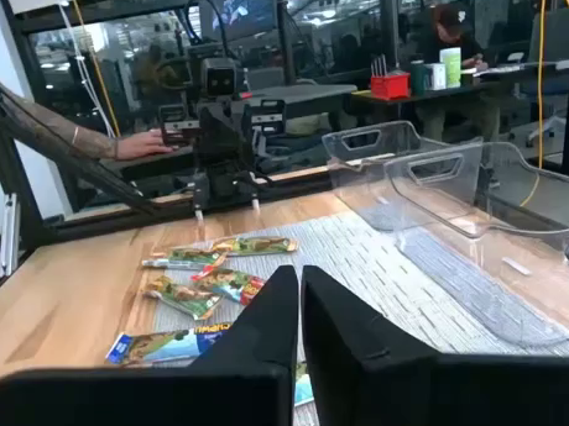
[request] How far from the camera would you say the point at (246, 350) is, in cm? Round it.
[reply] Around 6 cm
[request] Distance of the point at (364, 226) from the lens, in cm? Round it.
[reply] Around 60 cm
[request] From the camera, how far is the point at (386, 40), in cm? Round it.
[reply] Around 284 cm
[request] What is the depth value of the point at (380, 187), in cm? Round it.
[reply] Around 57 cm
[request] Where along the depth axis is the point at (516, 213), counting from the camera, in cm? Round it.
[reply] Around 55 cm
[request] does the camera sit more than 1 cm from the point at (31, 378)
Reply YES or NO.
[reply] YES
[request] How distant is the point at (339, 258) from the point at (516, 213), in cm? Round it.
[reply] Around 25 cm
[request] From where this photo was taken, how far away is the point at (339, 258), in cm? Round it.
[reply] Around 52 cm
